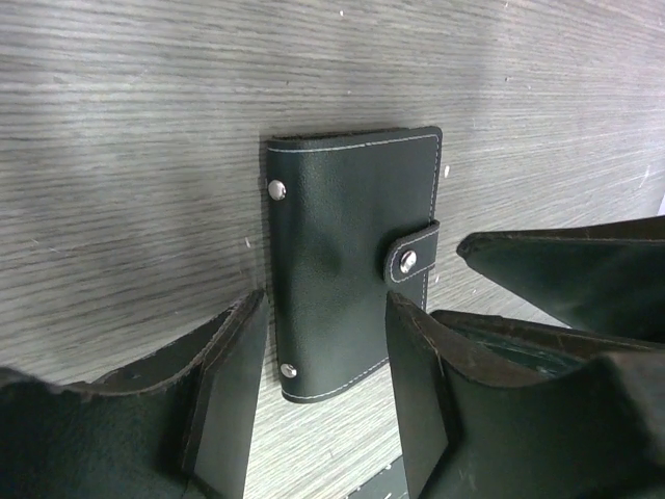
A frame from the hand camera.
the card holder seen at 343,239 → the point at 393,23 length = 8.5 cm.
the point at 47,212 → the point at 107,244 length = 1.7 cm.
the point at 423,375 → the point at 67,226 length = 9.7 cm.
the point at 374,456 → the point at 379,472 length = 1.9 cm.
